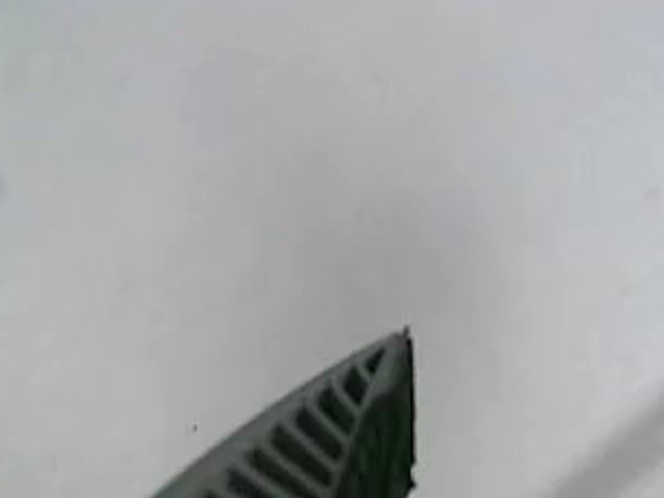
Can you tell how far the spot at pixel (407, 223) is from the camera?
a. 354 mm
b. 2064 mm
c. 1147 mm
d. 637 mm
a.

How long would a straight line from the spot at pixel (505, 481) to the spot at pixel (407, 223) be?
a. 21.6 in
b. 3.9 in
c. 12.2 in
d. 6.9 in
b.

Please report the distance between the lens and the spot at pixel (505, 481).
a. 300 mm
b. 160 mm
a.

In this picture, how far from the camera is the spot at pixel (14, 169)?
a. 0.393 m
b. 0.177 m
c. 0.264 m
a.

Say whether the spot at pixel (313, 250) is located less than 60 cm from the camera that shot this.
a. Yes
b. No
a.

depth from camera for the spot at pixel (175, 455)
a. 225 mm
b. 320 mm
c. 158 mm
b.

